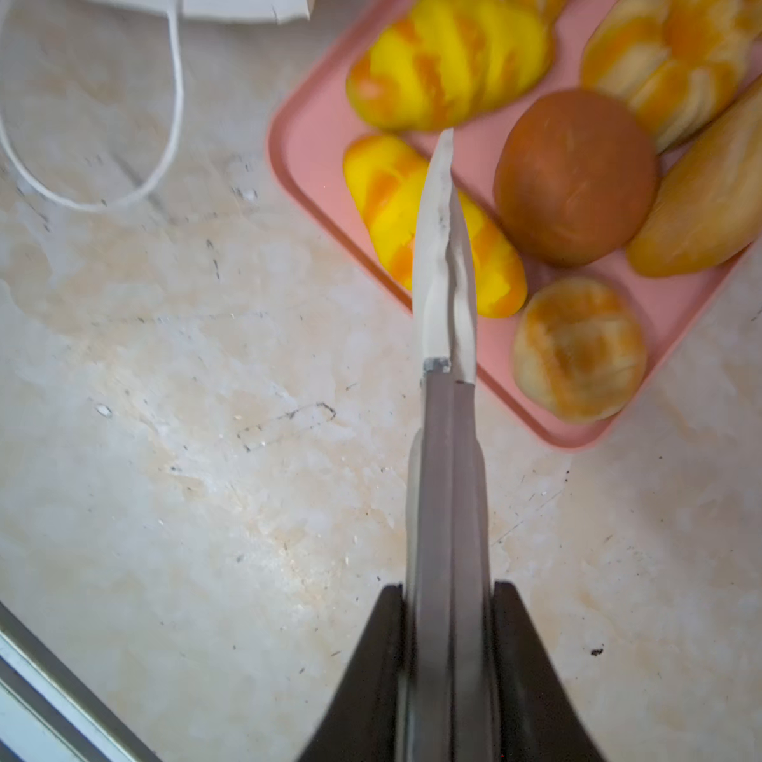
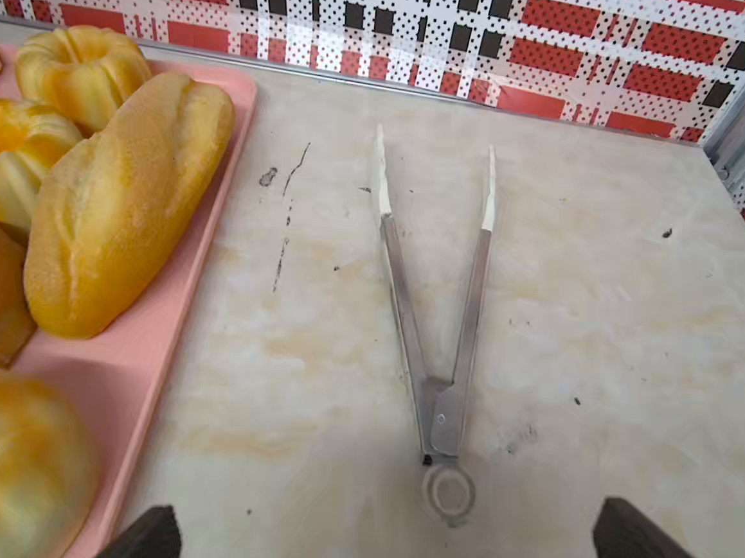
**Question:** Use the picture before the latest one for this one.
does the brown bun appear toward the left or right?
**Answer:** Right.

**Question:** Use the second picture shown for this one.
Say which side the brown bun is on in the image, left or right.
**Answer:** Left.

